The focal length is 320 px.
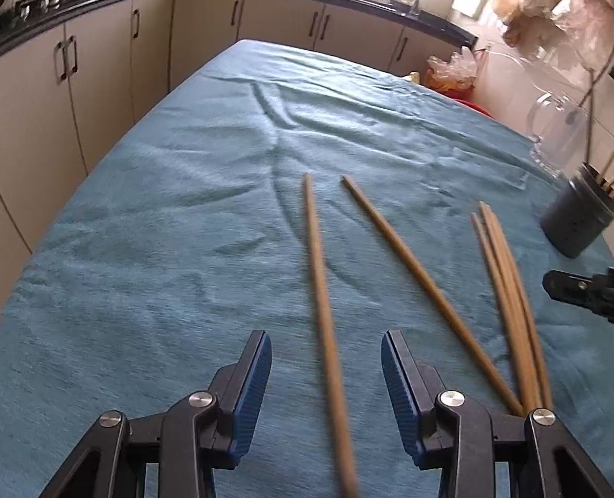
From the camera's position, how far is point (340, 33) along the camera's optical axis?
46.84 inches

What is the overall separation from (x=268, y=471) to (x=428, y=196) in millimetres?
262

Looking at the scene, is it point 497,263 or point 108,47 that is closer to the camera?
point 497,263

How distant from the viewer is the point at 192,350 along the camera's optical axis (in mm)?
147

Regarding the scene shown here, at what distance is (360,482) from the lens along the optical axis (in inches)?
4.67

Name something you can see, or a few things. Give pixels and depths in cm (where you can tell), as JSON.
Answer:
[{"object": "blue cloth", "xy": [150, 234], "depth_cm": 18.5}, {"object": "clear glass mug", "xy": [553, 131]}]

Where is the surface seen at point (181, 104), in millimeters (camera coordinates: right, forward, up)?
(-135, 293, 154)

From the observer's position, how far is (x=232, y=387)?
8.5 centimetres

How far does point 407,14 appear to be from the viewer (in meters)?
1.187

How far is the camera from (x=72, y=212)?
177mm

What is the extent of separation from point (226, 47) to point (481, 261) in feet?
5.013

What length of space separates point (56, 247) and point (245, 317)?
137 mm

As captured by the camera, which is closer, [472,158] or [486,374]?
[486,374]

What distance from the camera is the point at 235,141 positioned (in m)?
0.267

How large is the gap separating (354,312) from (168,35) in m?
1.648

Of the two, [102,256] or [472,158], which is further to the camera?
[472,158]

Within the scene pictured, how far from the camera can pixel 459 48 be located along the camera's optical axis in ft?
3.734

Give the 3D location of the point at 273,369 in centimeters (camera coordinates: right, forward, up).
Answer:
(-1.8, 15.1, -6.1)
